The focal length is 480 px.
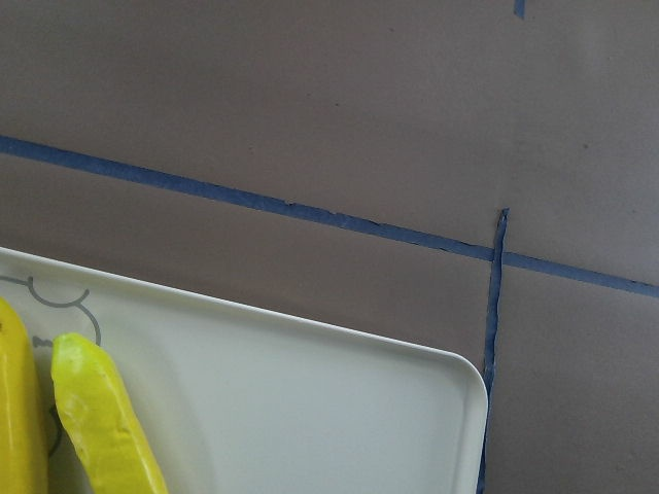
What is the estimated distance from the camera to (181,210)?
11.68 inches

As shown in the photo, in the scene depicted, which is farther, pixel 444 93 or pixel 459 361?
pixel 444 93

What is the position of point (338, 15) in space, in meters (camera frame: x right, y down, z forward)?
(0.006, -0.170, 0.348)

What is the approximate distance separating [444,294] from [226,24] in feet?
0.787

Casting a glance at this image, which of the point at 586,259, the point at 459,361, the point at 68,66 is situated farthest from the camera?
the point at 586,259

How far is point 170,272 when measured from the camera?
0.951ft

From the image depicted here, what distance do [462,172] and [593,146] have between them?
135mm

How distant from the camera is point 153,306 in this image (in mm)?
282

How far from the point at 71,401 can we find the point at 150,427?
53mm

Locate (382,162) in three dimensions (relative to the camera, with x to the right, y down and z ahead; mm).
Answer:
(38, -63, 344)

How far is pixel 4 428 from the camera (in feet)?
0.736

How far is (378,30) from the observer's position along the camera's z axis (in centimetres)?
35.6

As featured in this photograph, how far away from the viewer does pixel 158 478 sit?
250 millimetres

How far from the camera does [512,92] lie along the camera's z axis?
1.274ft

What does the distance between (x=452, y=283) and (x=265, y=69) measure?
7.87 inches

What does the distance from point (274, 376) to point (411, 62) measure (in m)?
0.249

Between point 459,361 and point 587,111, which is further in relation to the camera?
point 587,111

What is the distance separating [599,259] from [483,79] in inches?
6.93

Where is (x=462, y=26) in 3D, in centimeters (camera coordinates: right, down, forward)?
(10.6, -17.8, 38.1)

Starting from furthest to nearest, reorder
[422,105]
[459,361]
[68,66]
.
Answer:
[422,105] > [459,361] > [68,66]

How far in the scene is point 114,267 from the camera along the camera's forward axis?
0.281 metres

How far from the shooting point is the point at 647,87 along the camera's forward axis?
438 millimetres
